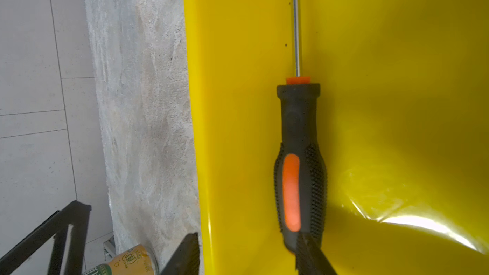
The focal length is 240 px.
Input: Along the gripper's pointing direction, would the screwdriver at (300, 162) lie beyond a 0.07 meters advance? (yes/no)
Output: no
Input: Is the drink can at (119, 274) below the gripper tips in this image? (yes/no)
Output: Yes.
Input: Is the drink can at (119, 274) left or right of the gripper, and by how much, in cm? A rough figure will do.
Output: The lateral move that lines the hand up with the drink can at (119, 274) is 18 centimeters to the left.
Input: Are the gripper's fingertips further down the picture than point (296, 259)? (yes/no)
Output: No.
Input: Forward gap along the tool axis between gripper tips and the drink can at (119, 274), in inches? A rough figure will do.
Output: Along the tool axis, the drink can at (119, 274) sits beyond the tool tip by 5 inches.
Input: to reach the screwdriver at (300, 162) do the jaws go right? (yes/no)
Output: yes
